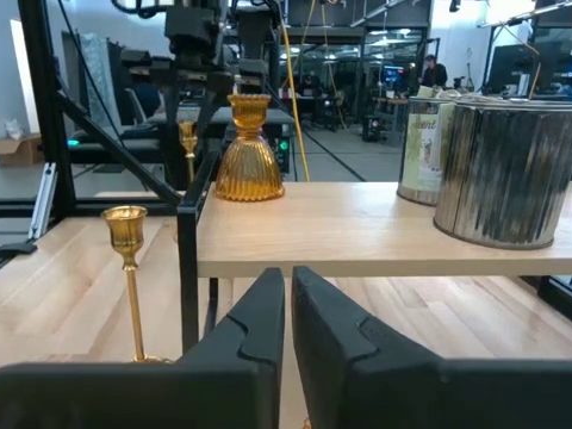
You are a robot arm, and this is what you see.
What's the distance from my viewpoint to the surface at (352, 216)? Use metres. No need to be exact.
Looks like 0.32 metres.

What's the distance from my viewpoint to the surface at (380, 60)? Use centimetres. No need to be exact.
Its depth is about 397 centimetres.

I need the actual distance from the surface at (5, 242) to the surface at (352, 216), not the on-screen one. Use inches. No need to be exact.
roughly 25 inches

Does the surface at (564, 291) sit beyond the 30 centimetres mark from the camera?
yes

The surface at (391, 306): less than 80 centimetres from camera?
yes

